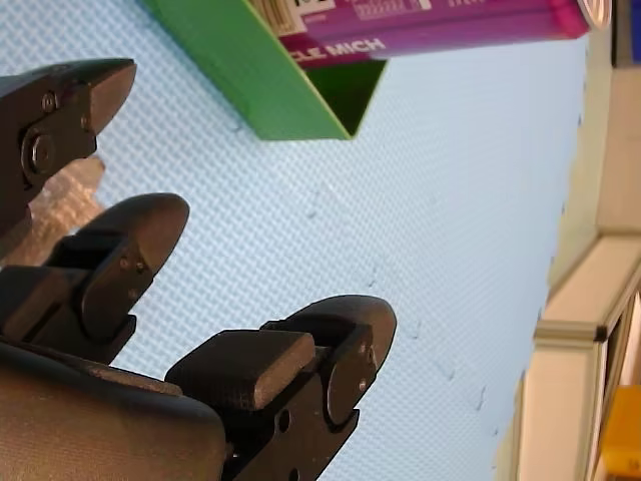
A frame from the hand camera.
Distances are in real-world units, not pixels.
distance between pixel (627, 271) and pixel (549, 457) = 36.6 cm
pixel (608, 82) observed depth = 137.7 cm
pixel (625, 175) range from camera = 132.5 cm
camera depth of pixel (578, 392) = 103.3 cm
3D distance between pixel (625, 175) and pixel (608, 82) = 21.1 cm
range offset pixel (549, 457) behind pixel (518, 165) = 62.8 cm
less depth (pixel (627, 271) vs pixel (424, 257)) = pixel (424, 257)
